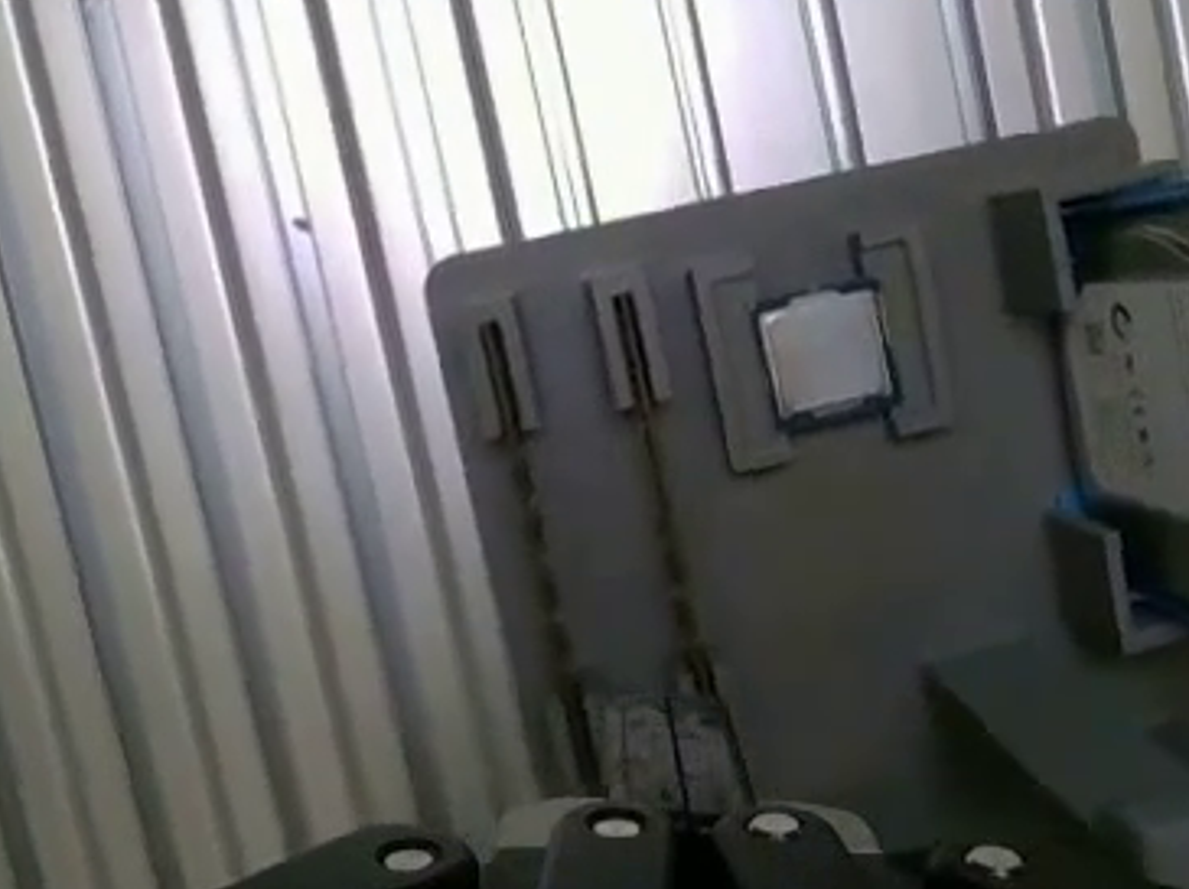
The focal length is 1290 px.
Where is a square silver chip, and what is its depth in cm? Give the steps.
Location: (829, 359)
Edges: (813, 295), (840, 419)
Size in the image = sqrt((840 - 813)^2 + (419 - 295)^2) = 127 px
Actual size ≈ 3.5 cm
Depth = focal length * actual size / size in the image = 1290 * 3.5 / 127 = 35.6 cm
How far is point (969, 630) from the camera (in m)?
0.373
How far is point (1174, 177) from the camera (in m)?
0.366
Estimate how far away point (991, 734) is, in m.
0.321
